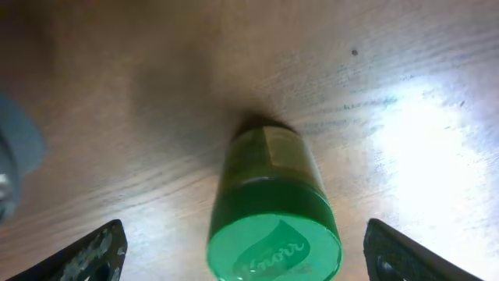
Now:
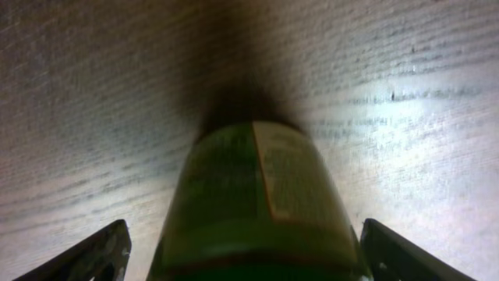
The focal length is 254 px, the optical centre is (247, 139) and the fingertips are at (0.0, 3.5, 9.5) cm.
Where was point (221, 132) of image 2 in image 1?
[246, 133]
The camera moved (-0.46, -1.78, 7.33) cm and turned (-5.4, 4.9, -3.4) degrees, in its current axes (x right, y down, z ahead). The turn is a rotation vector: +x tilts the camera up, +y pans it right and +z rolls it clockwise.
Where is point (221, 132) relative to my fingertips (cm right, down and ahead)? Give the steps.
Same point in image 1: (246, 133)
Lens distortion: small
Without the rotation = (246, 133) rotated by (5.4, -4.9, 3.4) degrees = (225, 108)
Disparity in y = 108 - 132 = -24 px
Pixels from centre = 108 - 139 = -31 px
Depth = (focal length * move down - pixels from centre * move ahead) / disparity = (254 * (-1.78) - (-31) * 7.33) / (-24) = (-452.12 - (-227.23)) / (-24) = -224.89 / (-24) = 9.4 cm
Right of the camera = (x - centre x) * depth / focal length = (221 - 247) * 9.4 / 254 = -1.0 cm
Down from the camera = (y - centre y) * depth / focal length = (132 - 139) * 9.4 / 254 = -0.3 cm
From the fingertips = (right, down, depth) - fingertips = (-1.0, -0.3, 9.4) - (0.0, 3.5, 9.5) = (-1.0, -3.8, -0.1) cm
Would the fingertips close on that exact spot? no
